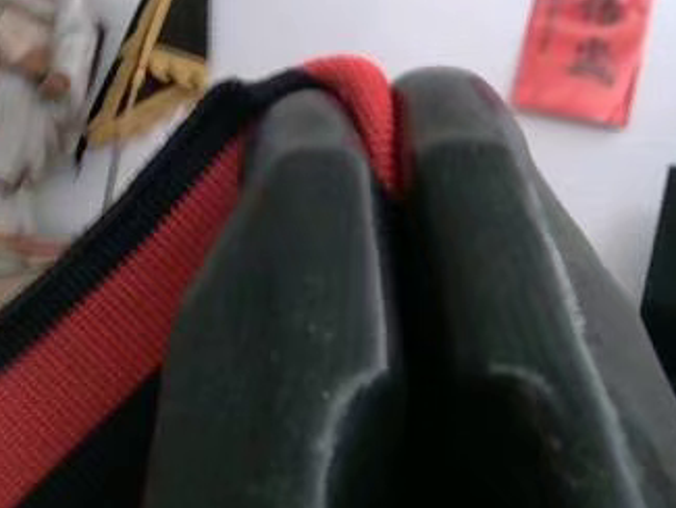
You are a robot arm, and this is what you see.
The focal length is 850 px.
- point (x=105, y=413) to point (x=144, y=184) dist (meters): 0.024
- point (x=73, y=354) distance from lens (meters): 0.087
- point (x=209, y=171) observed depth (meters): 0.088
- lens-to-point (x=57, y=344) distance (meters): 0.087
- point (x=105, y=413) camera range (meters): 0.087
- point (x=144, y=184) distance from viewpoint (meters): 0.089
